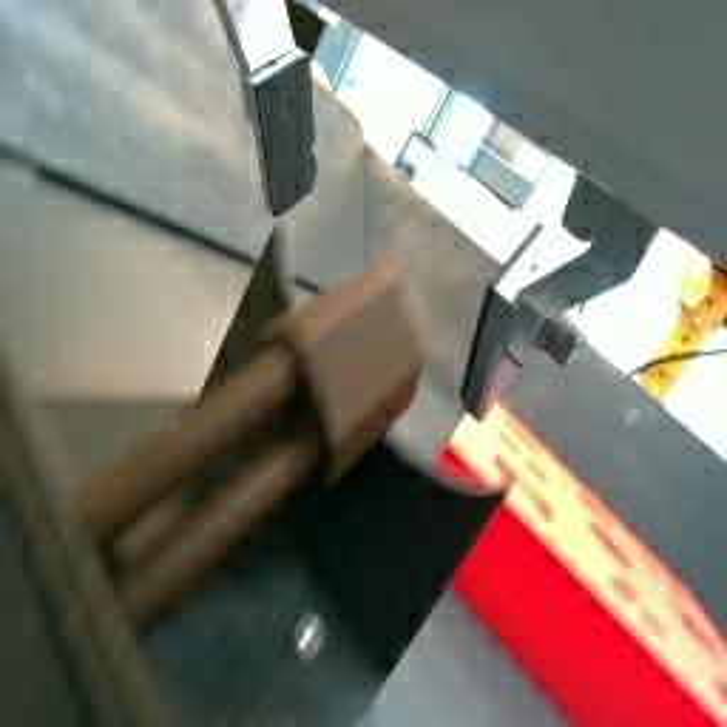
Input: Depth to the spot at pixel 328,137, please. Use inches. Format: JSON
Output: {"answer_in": 22.5}
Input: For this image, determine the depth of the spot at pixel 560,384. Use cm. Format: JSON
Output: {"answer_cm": 52.6}
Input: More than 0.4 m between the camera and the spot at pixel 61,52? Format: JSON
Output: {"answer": false}
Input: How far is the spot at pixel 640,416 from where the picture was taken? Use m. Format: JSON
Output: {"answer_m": 0.491}
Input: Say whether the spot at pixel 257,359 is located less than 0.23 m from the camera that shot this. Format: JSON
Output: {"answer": true}
